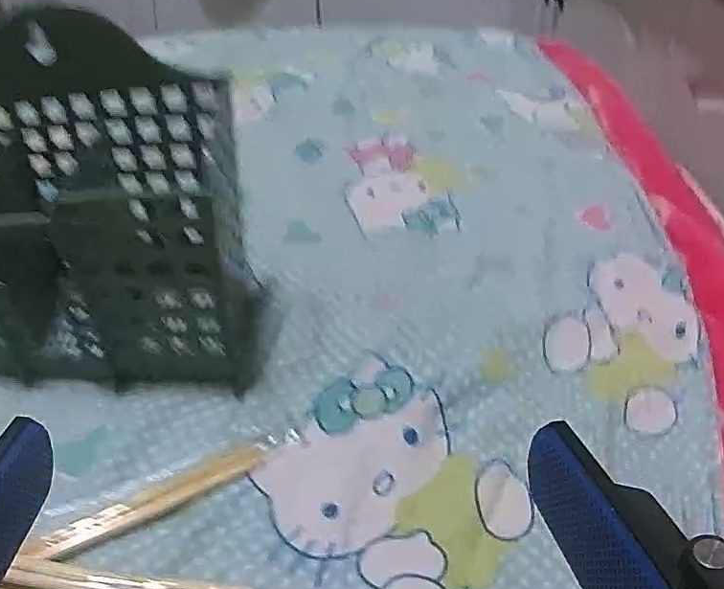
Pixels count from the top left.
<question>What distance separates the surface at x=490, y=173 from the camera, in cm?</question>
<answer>39.2 centimeters.</answer>
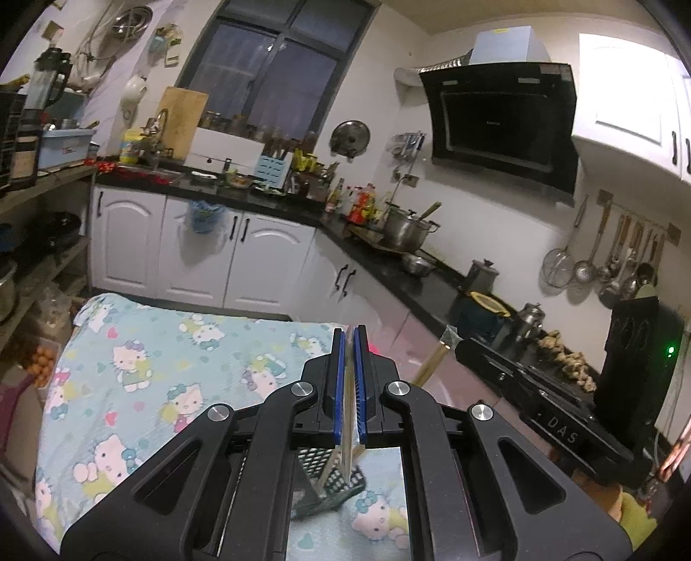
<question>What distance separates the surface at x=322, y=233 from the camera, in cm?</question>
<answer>137.8 centimeters.</answer>
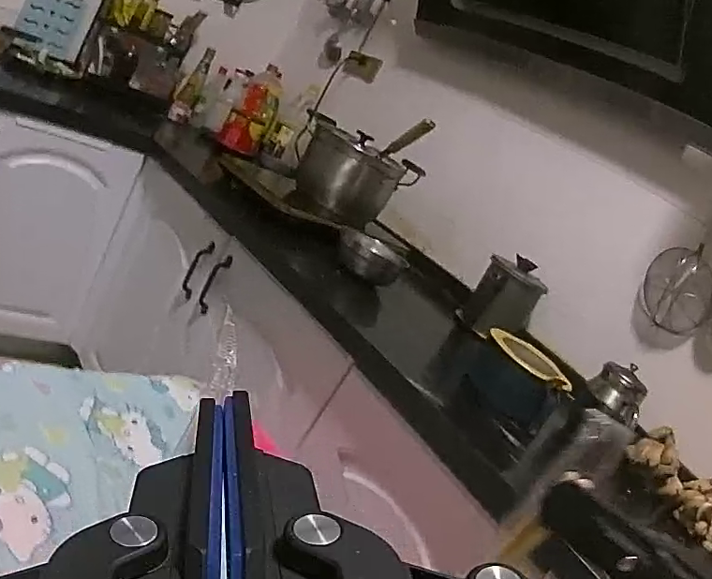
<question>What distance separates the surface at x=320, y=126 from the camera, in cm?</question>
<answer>122.1 centimeters.</answer>
